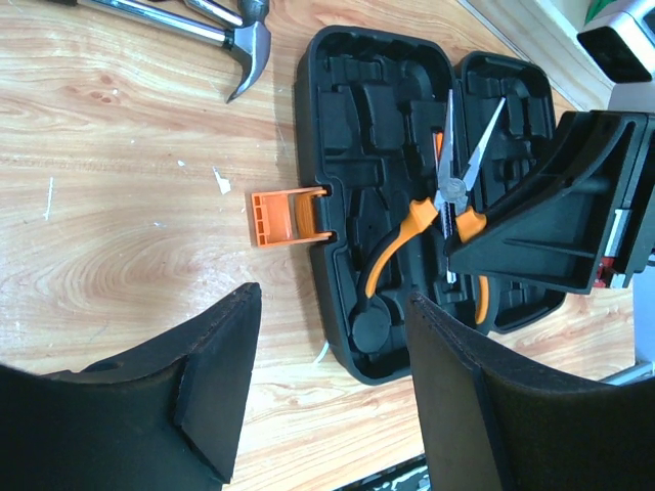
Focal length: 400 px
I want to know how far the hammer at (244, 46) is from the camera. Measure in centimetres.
~24.7 centimetres.
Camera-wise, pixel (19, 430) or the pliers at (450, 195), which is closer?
Pixel (19, 430).
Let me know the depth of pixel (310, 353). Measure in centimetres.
~29.1 centimetres.
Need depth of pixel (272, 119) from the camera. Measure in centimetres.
~27.7 centimetres.
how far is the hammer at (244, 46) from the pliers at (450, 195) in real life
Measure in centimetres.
~15.9 centimetres.
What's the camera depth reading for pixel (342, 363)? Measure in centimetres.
~28.3 centimetres.
